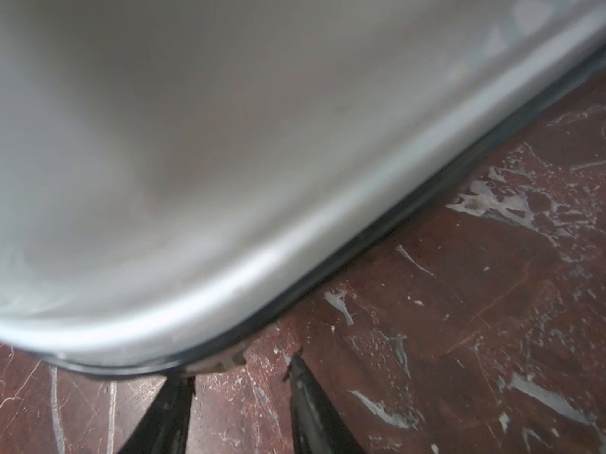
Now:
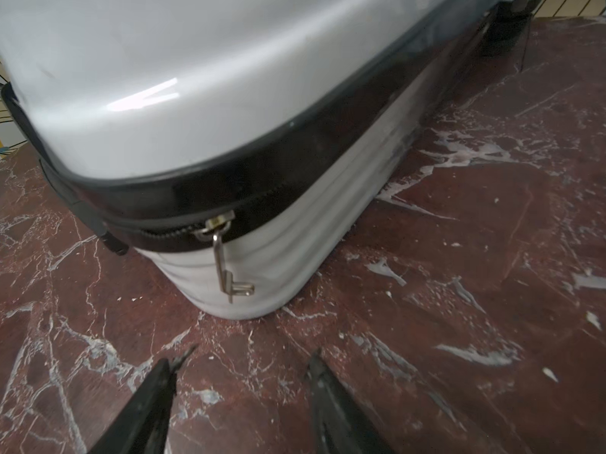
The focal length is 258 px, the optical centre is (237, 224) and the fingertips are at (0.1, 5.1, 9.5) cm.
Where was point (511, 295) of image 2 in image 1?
[442, 371]
